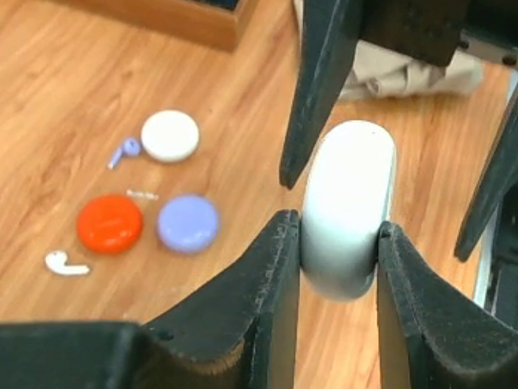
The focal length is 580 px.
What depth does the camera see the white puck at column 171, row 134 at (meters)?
Approximately 0.506m.
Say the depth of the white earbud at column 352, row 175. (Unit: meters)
About 0.142m from the camera.
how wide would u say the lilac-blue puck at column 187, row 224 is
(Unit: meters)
Just about 0.047m.
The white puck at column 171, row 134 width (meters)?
That'd be about 0.048m.
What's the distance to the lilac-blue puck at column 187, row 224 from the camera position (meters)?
0.462m or so.
